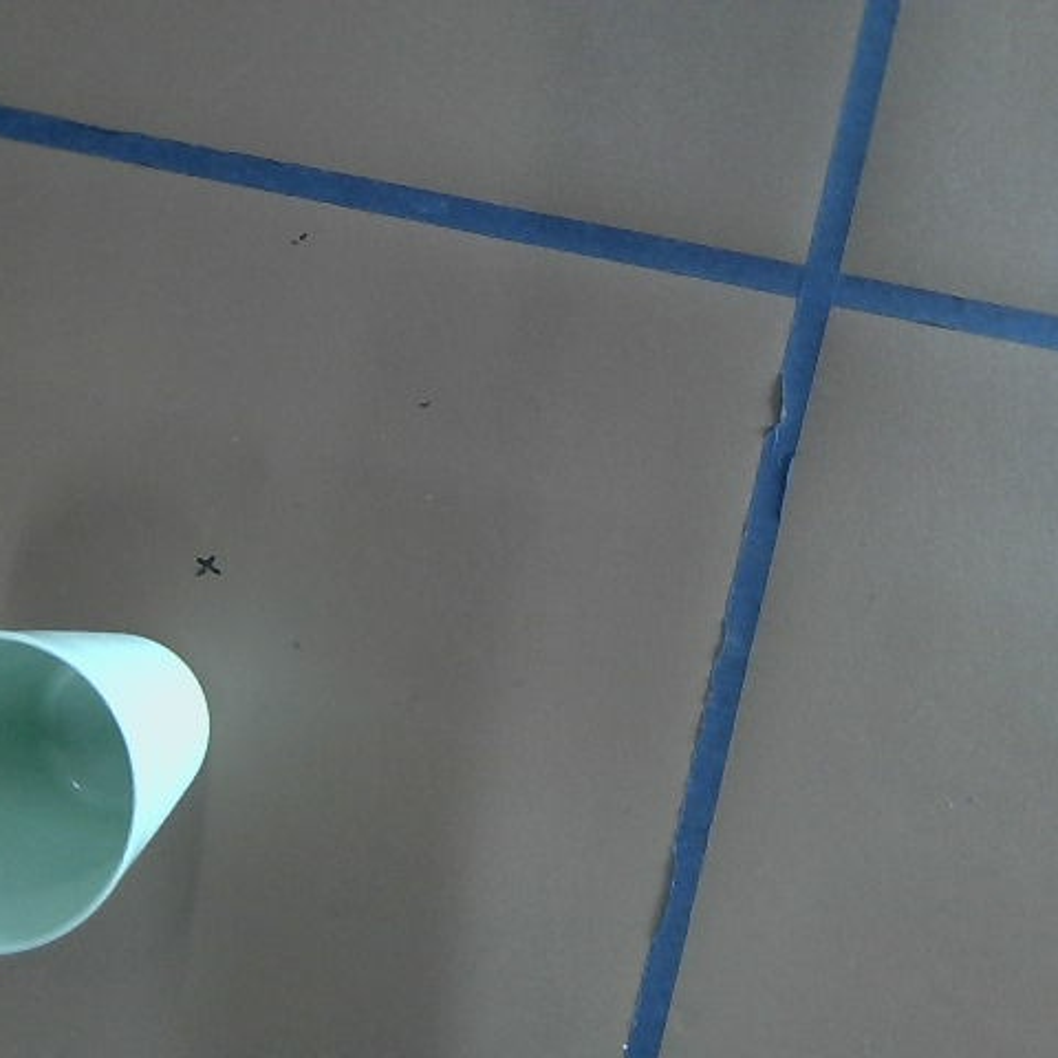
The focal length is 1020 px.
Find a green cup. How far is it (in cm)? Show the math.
Pixel: (7, 765)
Edges: (14, 951), (21, 634)
Span in the image = √((21 - 14)² + (951 - 634)²) = 317 px
Actual span ≈ 8.5 cm
Distance from the camera = focal length · actual span / span in the image = 1020 · 8.5 / 317 = 27.4 cm
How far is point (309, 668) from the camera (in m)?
0.318
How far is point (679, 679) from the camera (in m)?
0.312
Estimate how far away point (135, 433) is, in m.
0.320
